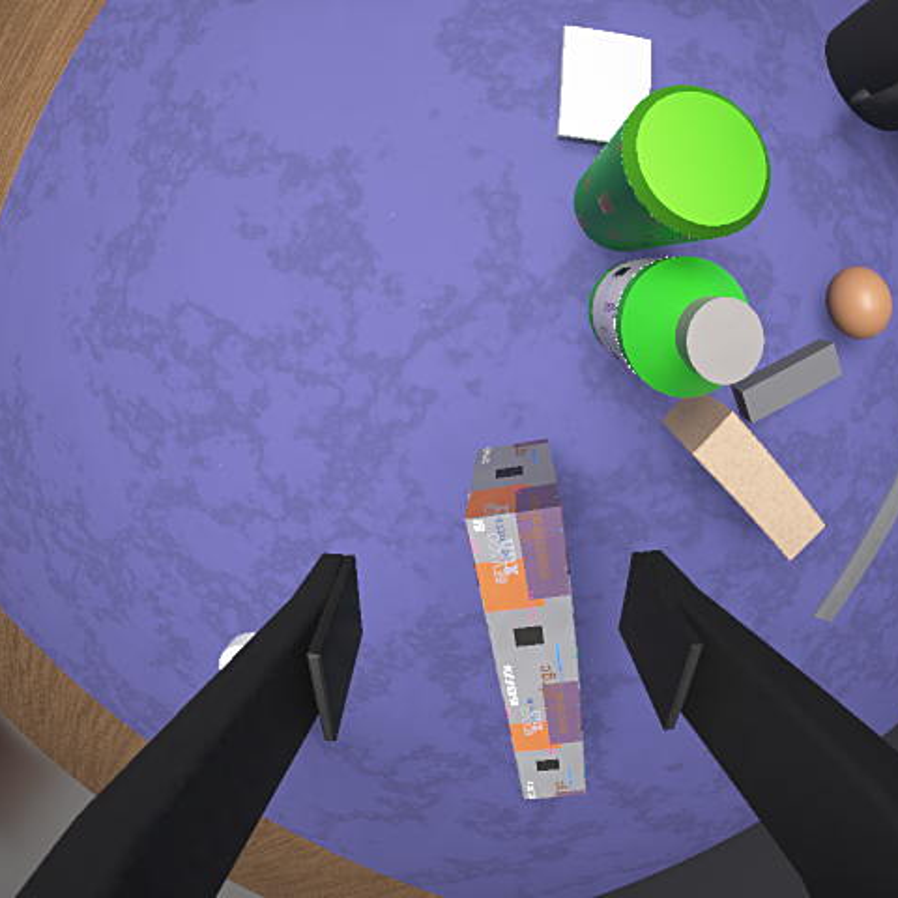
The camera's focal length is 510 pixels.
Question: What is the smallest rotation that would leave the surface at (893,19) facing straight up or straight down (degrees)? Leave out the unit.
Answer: 89

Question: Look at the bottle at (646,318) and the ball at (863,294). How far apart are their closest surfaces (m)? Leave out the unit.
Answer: 0.091

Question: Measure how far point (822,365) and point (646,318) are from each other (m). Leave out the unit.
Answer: 0.166

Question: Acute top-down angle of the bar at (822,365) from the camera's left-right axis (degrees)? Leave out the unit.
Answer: 29

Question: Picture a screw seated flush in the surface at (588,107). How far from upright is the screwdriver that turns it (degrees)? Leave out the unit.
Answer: 0

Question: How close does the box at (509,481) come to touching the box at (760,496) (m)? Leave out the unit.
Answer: 0.071

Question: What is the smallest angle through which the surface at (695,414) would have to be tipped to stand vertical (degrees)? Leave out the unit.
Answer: 0

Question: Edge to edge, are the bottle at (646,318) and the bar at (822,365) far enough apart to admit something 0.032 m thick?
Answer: Yes

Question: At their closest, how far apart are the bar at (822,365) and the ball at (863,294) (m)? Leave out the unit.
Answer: 0.008

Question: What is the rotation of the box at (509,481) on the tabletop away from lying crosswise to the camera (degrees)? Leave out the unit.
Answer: 78

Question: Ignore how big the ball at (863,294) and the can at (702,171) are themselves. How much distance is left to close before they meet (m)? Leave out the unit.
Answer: 0.110

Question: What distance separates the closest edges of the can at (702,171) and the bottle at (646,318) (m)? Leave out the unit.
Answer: 0.005

